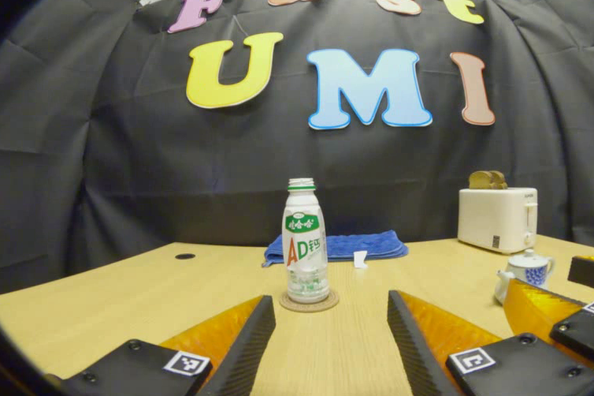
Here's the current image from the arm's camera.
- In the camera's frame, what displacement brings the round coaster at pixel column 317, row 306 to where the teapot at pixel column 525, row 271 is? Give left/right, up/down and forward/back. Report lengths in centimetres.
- right by 27.0 cm / up by 8.6 cm / back by 12.1 cm
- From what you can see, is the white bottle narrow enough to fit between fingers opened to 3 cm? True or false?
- false
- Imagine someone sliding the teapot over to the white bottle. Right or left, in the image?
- left
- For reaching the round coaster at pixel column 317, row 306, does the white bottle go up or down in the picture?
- down
